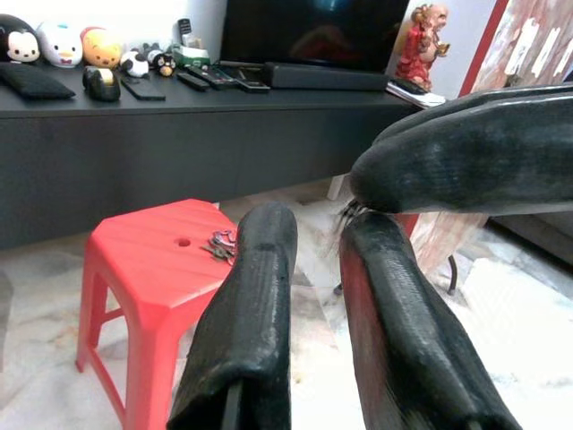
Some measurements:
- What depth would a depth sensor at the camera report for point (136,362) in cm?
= 62.0
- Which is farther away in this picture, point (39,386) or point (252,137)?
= point (252,137)
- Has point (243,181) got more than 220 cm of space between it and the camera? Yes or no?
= No
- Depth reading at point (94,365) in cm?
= 80.7
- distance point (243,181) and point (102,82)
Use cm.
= 53.8
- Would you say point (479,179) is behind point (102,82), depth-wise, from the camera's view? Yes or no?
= No
